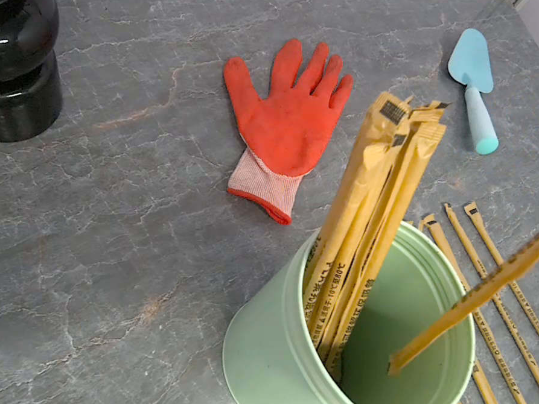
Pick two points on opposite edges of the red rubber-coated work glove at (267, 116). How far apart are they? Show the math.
Actual size ~ 11.0 cm
Opposite edges: (230, 99), (327, 145)
Size in pixels = sqrt((327 - 230)**2 + (145 - 99)**2) = 107 px
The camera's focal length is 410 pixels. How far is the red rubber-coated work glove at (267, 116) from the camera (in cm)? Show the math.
Distance = focal length * actual size / size in pixels = 410 * 11.0 / 107 = 42.1 cm
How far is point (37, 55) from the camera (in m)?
0.285
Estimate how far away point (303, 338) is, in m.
0.183
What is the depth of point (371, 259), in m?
0.208
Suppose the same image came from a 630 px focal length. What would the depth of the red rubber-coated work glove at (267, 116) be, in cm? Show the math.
Distance = focal length * actual size / size in pixels = 630 * 11.0 / 107 = 64.8 cm
